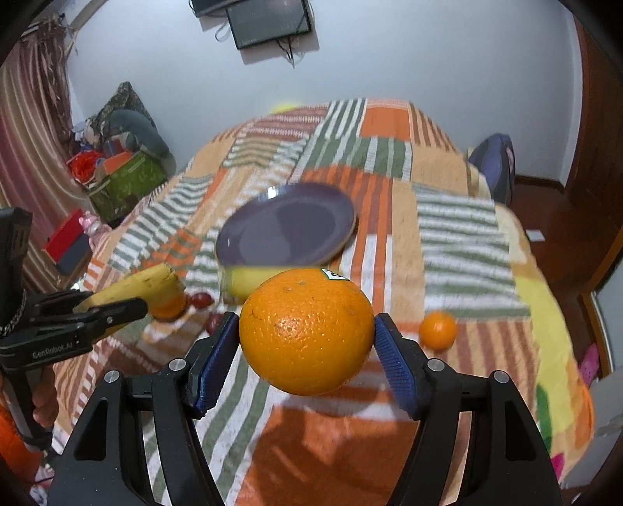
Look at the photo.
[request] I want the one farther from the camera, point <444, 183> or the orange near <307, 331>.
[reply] Point <444, 183>.
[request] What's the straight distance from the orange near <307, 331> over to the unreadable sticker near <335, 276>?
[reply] 1.3 inches.
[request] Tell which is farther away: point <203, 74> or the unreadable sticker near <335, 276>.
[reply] Point <203, 74>.
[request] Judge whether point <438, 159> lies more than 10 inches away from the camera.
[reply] Yes.
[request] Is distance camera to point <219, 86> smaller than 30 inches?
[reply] No.
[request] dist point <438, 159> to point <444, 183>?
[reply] 2.3 inches.
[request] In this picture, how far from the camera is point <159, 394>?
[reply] 2.2 inches.
